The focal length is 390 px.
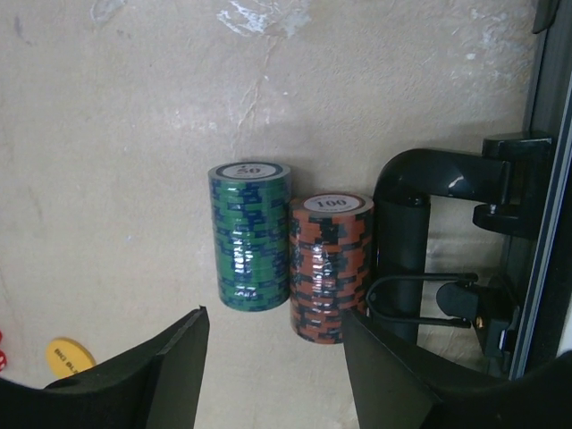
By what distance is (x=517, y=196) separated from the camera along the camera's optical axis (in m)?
0.14

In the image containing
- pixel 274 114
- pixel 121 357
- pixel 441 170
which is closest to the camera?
pixel 121 357

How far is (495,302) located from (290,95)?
132 millimetres

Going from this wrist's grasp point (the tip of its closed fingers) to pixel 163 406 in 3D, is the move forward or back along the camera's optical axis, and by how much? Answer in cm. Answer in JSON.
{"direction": "back", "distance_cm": 6.1}

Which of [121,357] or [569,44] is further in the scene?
[569,44]

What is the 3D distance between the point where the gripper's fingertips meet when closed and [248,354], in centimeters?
12.5

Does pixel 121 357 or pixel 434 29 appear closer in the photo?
pixel 121 357

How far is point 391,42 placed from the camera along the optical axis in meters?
0.17

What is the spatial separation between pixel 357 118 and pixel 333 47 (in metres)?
0.03

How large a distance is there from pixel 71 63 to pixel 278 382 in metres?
0.23

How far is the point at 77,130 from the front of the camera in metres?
0.23

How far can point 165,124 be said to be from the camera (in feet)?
0.71

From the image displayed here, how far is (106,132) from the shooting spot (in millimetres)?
228

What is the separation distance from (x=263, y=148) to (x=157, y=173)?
6.9 centimetres

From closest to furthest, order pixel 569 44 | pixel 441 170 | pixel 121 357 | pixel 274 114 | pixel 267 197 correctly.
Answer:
1. pixel 121 357
2. pixel 569 44
3. pixel 441 170
4. pixel 267 197
5. pixel 274 114

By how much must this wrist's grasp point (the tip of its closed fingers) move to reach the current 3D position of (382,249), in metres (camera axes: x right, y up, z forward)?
(0.051, 0.021, 0.041)

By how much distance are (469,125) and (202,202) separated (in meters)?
0.14

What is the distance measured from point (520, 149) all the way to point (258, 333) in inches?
7.09

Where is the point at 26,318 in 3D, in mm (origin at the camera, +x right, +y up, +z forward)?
(-211, -84, 308)

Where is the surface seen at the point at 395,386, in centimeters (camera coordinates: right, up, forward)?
(2.3, -3.7, 8.2)

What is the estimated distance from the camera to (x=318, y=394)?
0.25 m

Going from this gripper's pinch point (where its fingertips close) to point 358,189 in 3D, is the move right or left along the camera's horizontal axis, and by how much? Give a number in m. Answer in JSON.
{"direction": "right", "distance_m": 0.041}

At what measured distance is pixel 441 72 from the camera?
0.562 ft

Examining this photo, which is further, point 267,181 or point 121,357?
point 267,181

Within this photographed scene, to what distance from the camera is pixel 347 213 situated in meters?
0.17

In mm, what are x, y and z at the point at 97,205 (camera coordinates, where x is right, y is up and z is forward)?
(-122, 6, 248)

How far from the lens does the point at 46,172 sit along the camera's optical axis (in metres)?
0.25
